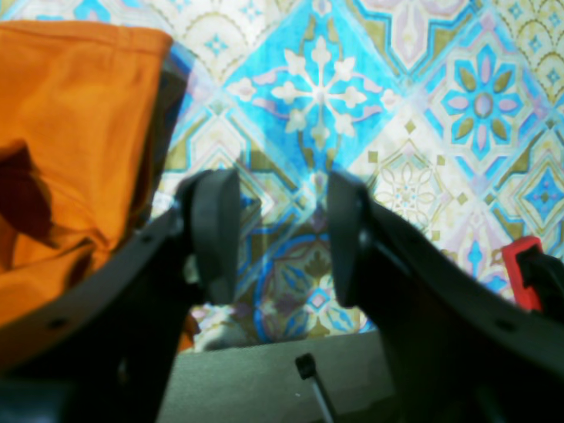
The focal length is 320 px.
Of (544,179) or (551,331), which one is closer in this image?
(551,331)

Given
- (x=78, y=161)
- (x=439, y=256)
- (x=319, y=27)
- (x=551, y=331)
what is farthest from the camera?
(x=319, y=27)

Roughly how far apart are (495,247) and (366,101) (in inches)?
6.00

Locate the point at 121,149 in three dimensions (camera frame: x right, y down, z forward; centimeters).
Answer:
(-7.2, -2.8, 14.3)

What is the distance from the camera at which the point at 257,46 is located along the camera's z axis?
0.616ft

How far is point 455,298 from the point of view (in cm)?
6.3

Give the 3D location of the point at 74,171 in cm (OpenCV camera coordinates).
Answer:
(-9.9, -1.9, 15.1)

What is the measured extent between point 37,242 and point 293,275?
0.450ft

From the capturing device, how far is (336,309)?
8.53 inches

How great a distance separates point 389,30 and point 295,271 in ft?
0.549

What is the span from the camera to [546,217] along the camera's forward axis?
261 mm

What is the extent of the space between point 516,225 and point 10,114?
336 mm

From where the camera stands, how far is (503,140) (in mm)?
242

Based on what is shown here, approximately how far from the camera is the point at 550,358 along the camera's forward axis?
0.153ft

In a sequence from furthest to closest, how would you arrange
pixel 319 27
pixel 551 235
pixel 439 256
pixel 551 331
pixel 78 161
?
pixel 551 235 > pixel 319 27 > pixel 78 161 > pixel 439 256 > pixel 551 331

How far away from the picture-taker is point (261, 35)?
18.8 centimetres

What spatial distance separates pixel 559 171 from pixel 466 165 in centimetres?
9.2

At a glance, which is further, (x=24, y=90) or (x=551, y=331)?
(x=24, y=90)

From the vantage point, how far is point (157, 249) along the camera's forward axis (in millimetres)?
77

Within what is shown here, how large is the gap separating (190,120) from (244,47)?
5.3 centimetres

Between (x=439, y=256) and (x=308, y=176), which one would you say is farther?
(x=308, y=176)

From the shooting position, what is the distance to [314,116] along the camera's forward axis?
20.1cm

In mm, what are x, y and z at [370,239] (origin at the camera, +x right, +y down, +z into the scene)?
(23, 7, 85)
